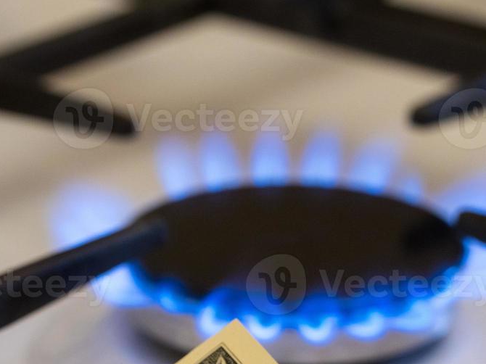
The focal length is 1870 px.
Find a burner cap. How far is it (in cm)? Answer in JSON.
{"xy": [301, 272], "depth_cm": 40.4}
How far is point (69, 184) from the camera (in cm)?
50.3
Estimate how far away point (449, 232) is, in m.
0.427
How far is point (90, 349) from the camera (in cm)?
42.1
